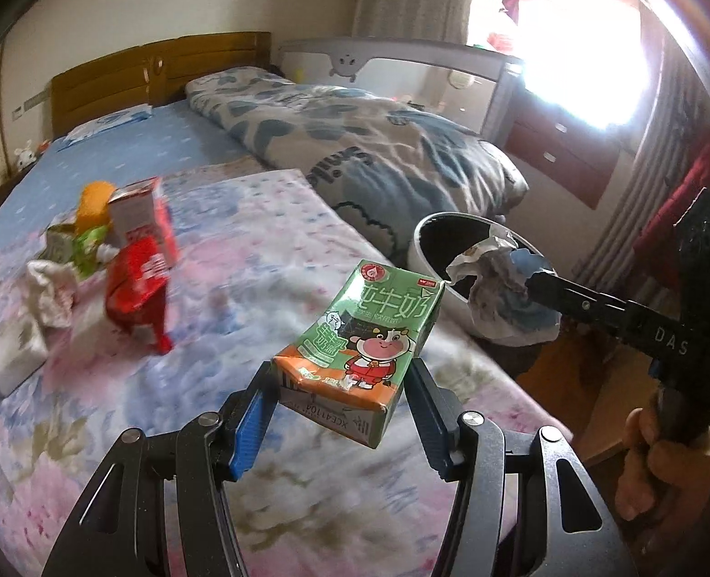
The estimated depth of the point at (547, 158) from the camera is 114.2 cm.
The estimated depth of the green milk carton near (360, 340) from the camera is 10.9 cm.
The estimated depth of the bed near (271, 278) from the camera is 23.7 cm.
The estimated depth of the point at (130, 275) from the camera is 14.3 cm.
